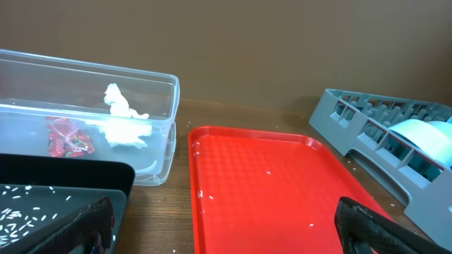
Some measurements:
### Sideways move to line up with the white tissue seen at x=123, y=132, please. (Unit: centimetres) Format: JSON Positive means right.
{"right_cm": -12.6}

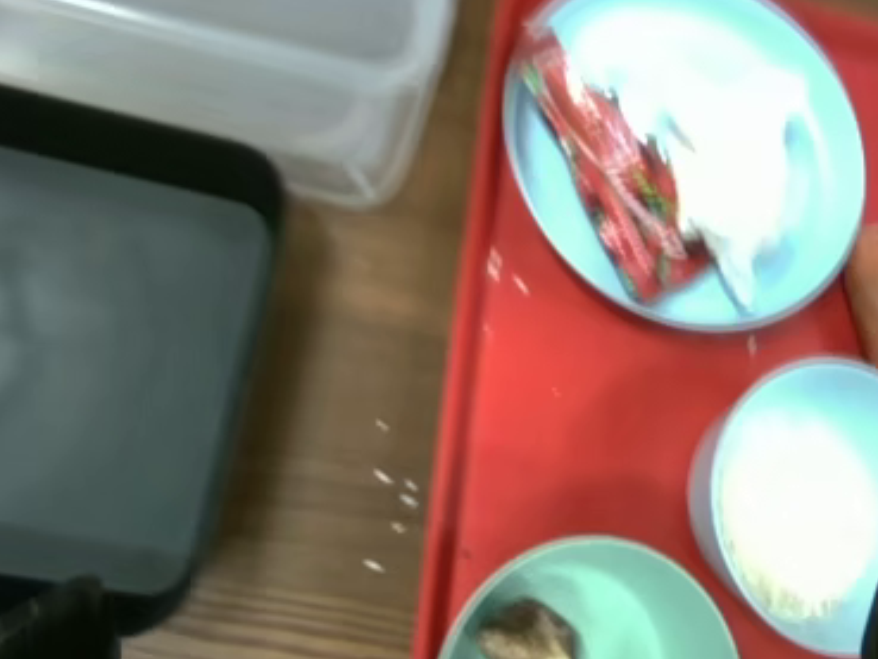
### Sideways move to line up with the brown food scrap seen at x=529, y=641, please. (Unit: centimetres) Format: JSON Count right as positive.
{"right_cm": 1.3}

